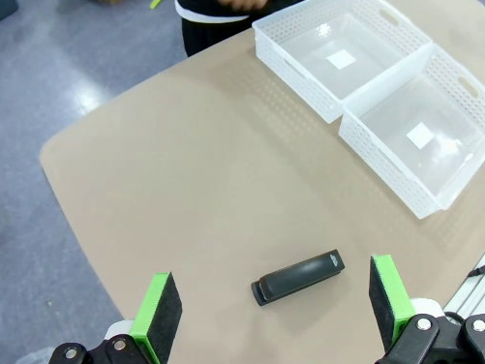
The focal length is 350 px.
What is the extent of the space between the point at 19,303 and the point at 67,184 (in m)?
1.14

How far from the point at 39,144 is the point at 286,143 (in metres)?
1.53

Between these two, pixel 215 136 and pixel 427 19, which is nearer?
pixel 215 136

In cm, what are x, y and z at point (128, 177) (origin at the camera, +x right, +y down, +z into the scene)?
(-17.1, -0.6, 50.9)

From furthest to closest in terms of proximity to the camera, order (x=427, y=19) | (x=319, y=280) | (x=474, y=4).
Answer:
(x=474, y=4), (x=427, y=19), (x=319, y=280)

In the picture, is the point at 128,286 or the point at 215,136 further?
the point at 215,136

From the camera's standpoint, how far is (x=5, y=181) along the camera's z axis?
4.903 feet

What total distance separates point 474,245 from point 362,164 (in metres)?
0.24

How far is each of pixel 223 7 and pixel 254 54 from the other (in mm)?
197

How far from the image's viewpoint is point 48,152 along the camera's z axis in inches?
20.51

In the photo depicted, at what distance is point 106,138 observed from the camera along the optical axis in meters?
0.54

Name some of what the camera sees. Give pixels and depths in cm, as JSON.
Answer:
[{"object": "stapler", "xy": [298, 276], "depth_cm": 41.5}]

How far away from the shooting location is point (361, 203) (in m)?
0.51

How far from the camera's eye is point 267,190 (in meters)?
0.51

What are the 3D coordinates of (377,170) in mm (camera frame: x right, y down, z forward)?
(209, -18, 520)

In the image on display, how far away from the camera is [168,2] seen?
6.678ft

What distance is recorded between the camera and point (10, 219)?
4.631ft

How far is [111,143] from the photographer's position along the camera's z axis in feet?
1.75
